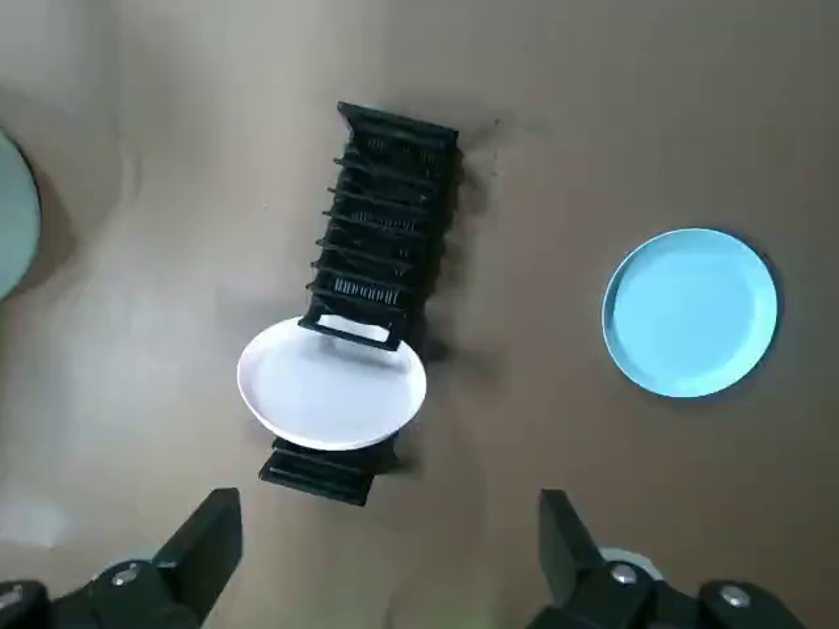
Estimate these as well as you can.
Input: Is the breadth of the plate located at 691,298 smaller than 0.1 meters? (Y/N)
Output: N
